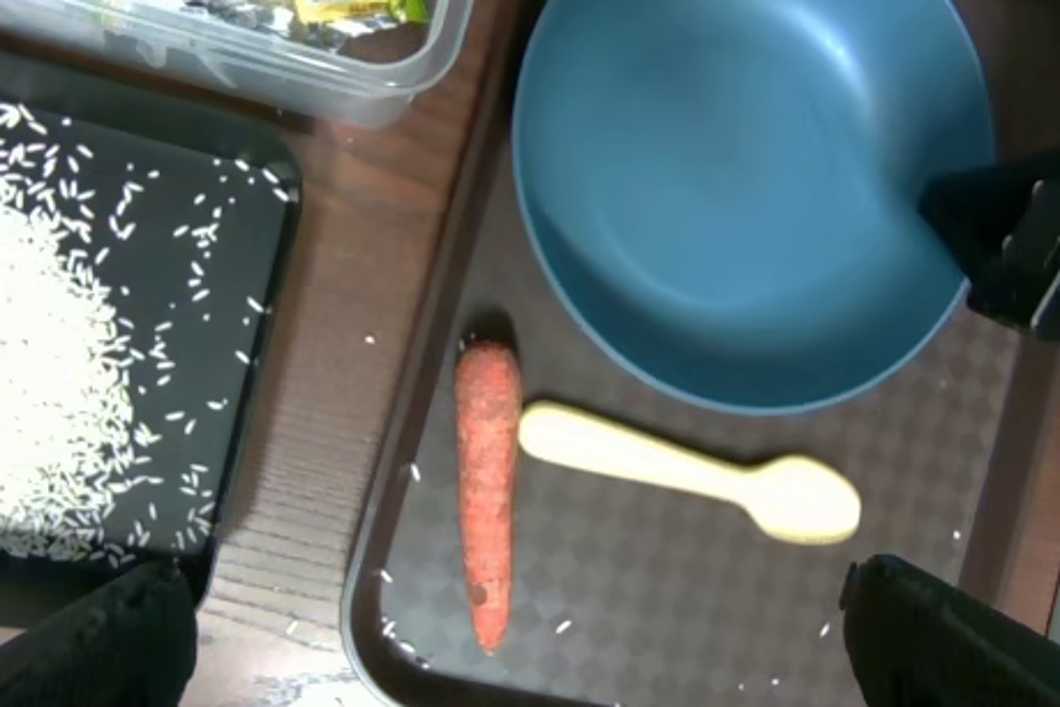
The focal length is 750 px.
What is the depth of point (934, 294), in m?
0.31
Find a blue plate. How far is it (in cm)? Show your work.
Pixel: (751, 82)
Opposite edges: (516, 165), (978, 165)
Size in pixels = 978 - 516 = 462 px
Actual size: about 18.9 cm
Depth = focal length * actual size / size in pixels = 750 * 18.9 / 462 = 30.7 cm
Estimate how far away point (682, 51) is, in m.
0.33
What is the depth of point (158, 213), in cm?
28.9
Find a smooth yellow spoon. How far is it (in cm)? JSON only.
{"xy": [793, 493], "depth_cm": 33.8}
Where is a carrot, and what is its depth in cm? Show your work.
Pixel: (490, 389)
Opposite edges: (488, 343), (488, 652)
Size in pixels = 652 - 343 = 309 px
Actual size: about 12.8 cm
Depth = focal length * actual size / size in pixels = 750 * 12.8 / 309 = 31.1 cm
